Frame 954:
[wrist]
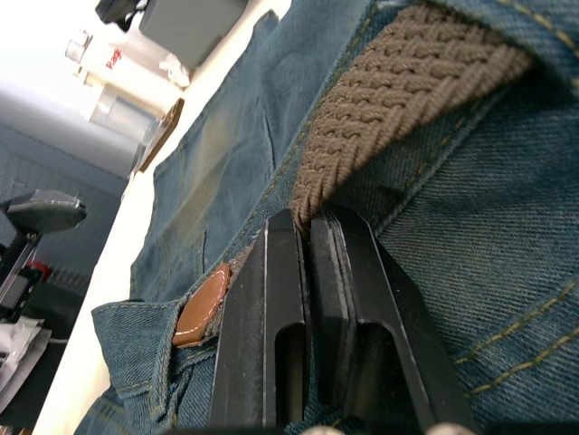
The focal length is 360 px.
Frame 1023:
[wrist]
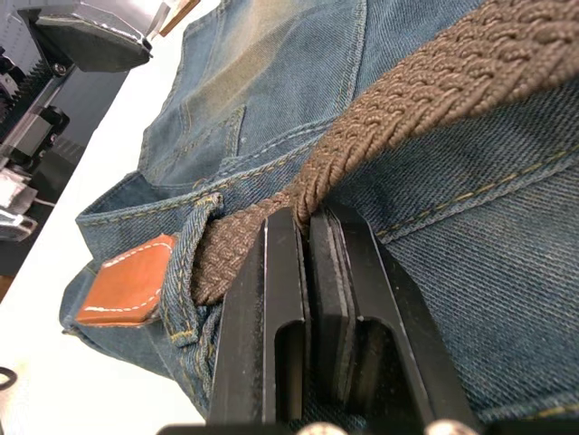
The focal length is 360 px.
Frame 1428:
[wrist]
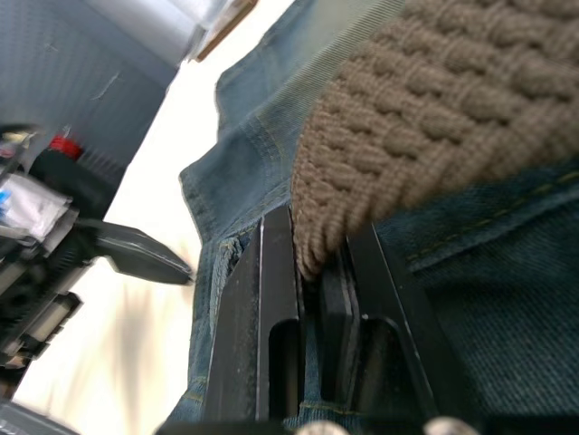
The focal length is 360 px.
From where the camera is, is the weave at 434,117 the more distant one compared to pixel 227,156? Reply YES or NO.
NO.
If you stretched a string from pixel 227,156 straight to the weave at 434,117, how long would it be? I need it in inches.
approx 6.3 inches
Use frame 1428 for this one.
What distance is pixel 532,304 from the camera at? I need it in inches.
Roughly 2.9 inches.
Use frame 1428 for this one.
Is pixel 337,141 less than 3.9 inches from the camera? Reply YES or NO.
YES.
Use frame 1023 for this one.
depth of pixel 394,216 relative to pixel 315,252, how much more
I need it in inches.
I'd say 1.0 inches.
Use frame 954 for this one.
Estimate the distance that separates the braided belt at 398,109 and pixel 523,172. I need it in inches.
roughly 1.1 inches
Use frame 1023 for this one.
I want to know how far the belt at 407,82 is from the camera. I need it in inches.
The camera is 3.1 inches from the belt at 407,82.
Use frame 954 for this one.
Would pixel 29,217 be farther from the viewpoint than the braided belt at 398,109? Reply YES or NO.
YES.
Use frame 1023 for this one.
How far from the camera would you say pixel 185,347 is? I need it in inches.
That's 3.7 inches.
